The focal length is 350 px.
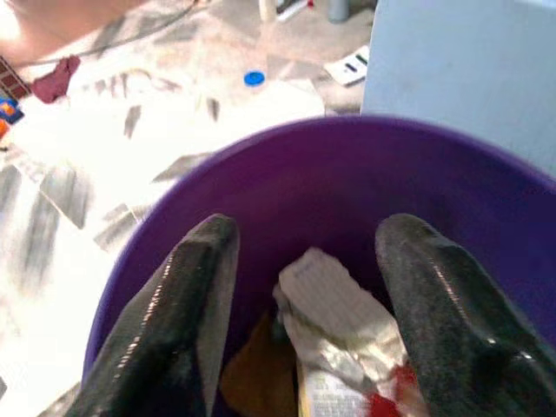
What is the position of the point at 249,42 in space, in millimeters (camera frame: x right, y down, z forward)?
(-103, -617, 1347)

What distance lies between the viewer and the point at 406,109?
321mm

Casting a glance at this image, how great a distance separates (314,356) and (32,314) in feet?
2.60

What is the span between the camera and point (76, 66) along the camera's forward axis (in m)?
1.38

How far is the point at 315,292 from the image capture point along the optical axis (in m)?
0.34

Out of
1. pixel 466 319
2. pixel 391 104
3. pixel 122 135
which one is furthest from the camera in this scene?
pixel 122 135

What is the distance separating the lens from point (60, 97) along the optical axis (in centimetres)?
127.9

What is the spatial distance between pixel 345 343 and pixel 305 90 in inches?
37.87

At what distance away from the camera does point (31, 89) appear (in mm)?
1316

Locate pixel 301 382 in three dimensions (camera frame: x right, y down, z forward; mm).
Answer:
(22, 164, 323)

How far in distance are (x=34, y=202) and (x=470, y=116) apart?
1120mm

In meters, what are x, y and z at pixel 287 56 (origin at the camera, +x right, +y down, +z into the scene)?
(0.037, -0.528, 1.267)

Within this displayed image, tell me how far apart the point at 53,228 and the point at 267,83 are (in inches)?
30.65

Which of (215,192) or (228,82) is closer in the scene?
(215,192)

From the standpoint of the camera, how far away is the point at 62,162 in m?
1.09

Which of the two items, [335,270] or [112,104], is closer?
[335,270]

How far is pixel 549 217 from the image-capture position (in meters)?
0.19

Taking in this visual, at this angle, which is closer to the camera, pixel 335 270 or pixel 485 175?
pixel 485 175

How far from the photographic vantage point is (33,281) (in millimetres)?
873

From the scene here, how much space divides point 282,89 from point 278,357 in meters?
0.97

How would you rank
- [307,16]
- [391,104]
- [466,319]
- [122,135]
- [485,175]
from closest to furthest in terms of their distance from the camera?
1. [466,319]
2. [485,175]
3. [391,104]
4. [122,135]
5. [307,16]

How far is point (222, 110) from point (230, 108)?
0.087 ft

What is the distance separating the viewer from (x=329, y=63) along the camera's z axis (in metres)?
1.22
